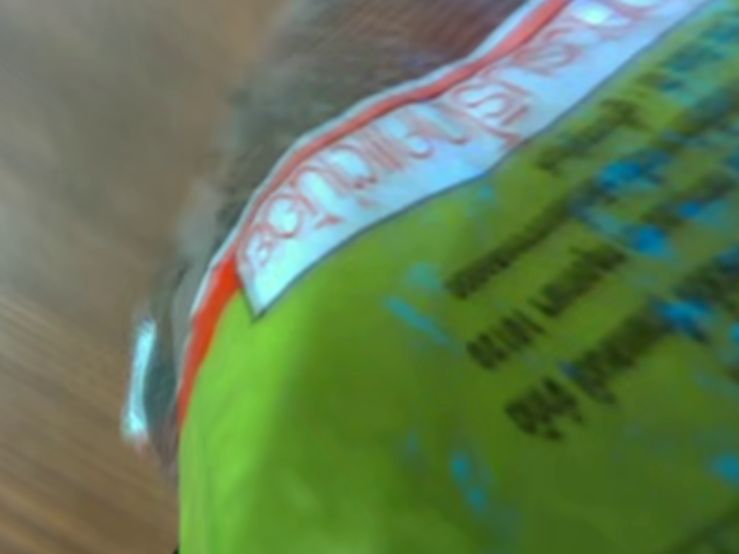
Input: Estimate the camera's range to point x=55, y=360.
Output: roughly 23cm
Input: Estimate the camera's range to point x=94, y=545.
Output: roughly 27cm
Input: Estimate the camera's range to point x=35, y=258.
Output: roughly 21cm
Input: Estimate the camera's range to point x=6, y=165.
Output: roughly 20cm
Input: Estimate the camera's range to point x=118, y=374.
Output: roughly 23cm
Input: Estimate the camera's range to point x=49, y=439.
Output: roughly 25cm
